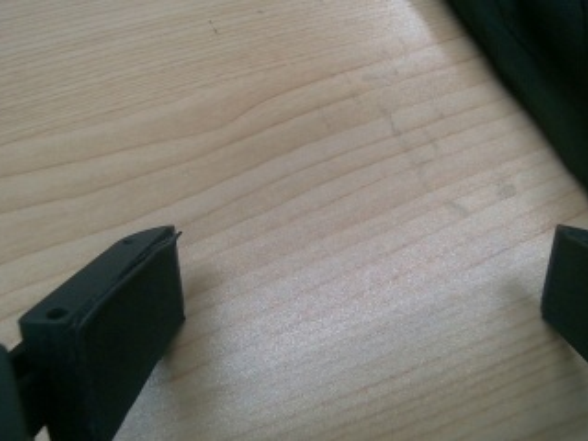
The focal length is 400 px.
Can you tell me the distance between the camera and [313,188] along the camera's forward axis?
11.8 cm

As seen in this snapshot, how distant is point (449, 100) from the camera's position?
12.9 cm

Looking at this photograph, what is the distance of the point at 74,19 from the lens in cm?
15.7

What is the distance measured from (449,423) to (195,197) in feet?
0.293

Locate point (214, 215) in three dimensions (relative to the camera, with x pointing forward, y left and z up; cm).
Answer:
(11.6, 2.3, 0.1)

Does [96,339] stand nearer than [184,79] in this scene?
Yes

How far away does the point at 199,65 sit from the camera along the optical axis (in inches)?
5.60

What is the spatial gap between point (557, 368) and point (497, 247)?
0.033 meters

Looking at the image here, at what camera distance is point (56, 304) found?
0.199 ft

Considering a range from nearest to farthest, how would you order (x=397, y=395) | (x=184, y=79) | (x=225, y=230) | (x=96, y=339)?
1. (x=96, y=339)
2. (x=397, y=395)
3. (x=225, y=230)
4. (x=184, y=79)

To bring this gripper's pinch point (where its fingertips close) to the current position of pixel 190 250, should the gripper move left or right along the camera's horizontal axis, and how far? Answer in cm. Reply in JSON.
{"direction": "left", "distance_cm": 4.5}

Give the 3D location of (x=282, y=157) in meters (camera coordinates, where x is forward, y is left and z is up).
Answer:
(0.123, 0.003, 0.019)

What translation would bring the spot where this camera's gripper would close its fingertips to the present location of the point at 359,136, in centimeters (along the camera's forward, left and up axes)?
(1.2, -0.4, 3.4)

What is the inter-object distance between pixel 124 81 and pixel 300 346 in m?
0.107

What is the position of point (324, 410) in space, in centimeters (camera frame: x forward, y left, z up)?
(9.3, -0.7, -4.5)

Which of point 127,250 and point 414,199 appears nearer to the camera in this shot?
point 127,250

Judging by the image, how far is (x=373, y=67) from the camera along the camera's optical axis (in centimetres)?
13.8

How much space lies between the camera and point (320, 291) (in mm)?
105

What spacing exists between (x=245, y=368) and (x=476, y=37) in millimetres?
136

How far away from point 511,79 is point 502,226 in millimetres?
56

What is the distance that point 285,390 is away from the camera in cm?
9.5

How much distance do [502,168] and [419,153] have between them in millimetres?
25

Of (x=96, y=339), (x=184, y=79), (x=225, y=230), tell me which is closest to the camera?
(x=96, y=339)

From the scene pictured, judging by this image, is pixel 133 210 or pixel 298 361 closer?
pixel 298 361

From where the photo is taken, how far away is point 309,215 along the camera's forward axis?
0.114m

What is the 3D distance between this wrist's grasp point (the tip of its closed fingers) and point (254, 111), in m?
0.055

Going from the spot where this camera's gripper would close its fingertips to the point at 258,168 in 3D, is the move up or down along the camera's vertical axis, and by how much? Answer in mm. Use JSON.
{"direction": "up", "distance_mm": 23}
